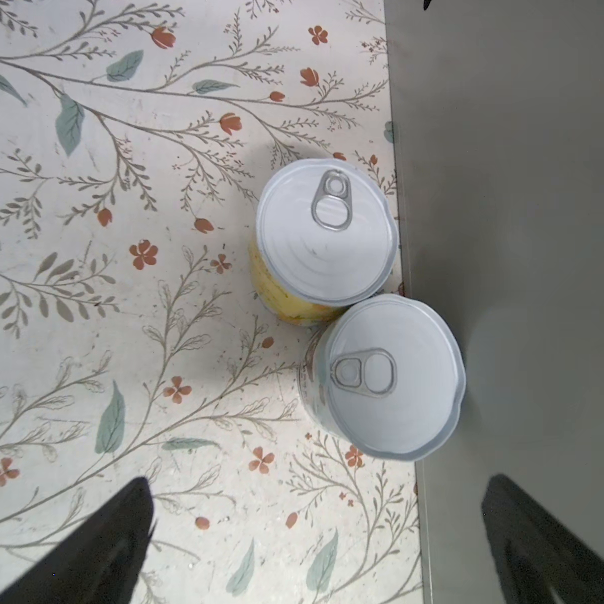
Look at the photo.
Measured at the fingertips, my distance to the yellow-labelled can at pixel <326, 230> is 12 cm.
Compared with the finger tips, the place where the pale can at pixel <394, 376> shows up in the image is higher.
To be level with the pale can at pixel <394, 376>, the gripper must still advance 7 cm.
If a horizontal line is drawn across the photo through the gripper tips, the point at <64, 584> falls below it.
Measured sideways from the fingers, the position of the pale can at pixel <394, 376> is 4 cm right.
